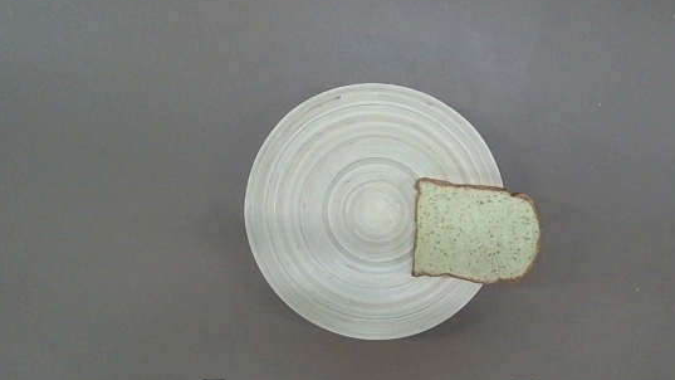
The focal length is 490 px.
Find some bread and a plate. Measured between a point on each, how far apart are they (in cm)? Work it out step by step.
Bread: at (477, 230), depth: about 54.3 cm
Plate: at (337, 170), depth: about 57.1 cm
Gap across the image: about 17.3 cm
Depth gap = 57.1 - 54.3 = 2.8 cm
Total distance = sqrt(gap across the image^2 + depth gap^2) = sqrt(17.3^2 + 2.8^2) = 17.5 cm
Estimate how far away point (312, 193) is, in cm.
57.4
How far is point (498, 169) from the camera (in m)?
0.543
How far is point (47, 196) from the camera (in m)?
0.592
